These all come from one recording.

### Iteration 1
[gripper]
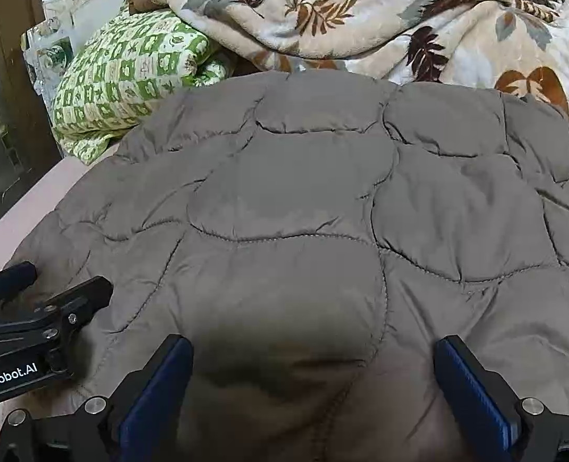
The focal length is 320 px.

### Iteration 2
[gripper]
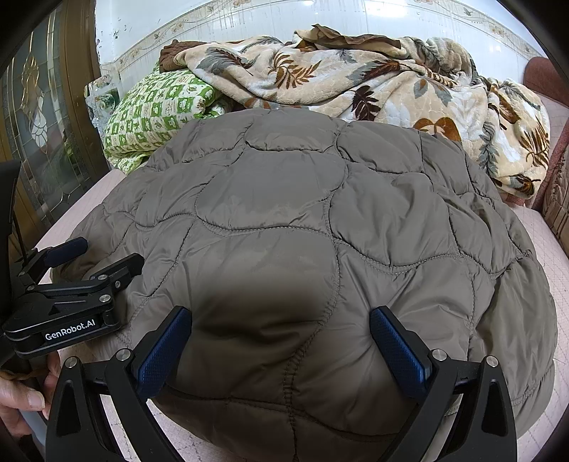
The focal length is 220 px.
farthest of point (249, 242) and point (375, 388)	point (249, 242)
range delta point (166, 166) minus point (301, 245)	0.13 metres
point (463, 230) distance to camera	0.12 metres
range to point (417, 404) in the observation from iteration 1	0.08 metres
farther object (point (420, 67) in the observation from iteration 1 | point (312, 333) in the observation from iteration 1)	point (420, 67) in the observation from iteration 1
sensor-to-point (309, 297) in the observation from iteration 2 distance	0.10 metres
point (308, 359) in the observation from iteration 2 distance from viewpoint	0.09 metres
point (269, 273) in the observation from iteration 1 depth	0.12 metres
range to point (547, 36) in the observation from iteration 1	0.26 metres
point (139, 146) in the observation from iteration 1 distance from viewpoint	0.29 metres
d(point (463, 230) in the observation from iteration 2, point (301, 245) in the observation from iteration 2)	0.12 metres
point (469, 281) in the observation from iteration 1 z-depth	0.12 metres
